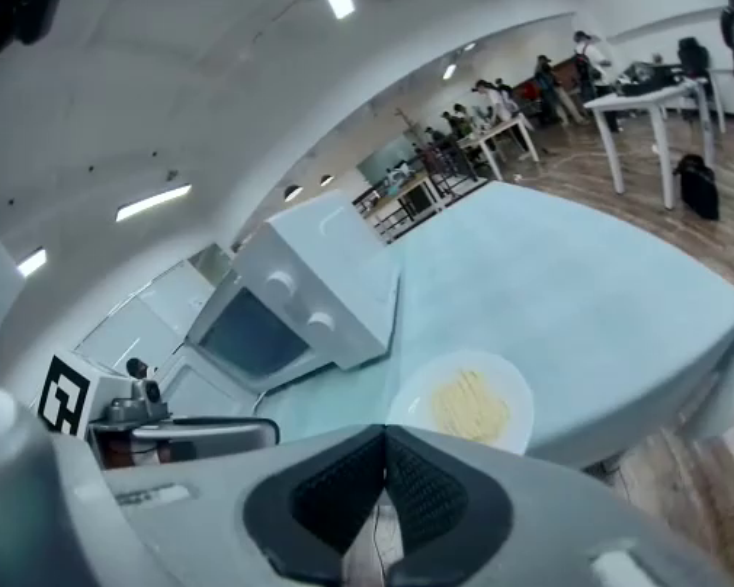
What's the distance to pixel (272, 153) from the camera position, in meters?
roughly 3.309 meters
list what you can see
A microwave, a plate with pale yellow stuff on it, tables, people, ceiling lights, a black bag on the floor and a black and white marker.
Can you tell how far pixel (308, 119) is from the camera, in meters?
roughly 3.010 meters
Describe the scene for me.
A gripper with dark, textured fingers is over a table in a large room. There's a microwave and a plate with something yellowish on it, plus another gripper-like device with a black and white marker off to the left. In the background, people are standing around other tables on a wood-look floor.
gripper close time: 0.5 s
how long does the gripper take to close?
The gripper close time is 0.5 s.
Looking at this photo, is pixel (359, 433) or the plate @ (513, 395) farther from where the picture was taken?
the plate @ (513, 395)
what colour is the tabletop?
light blue
